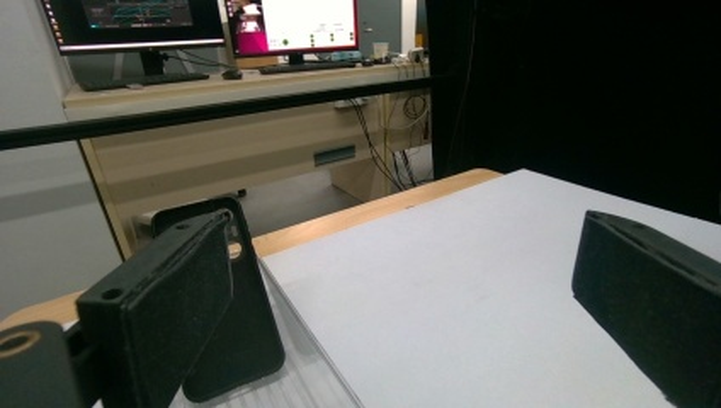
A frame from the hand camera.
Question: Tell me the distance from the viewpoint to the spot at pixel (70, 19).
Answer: 135.8 cm

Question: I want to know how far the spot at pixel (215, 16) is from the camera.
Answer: 160.0 cm

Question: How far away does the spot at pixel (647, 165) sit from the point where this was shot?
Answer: 112.9 cm

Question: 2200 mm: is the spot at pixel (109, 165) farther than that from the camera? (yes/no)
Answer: no

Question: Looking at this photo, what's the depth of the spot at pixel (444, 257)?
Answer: 45.0 cm

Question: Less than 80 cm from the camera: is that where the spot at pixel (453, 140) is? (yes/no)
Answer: no

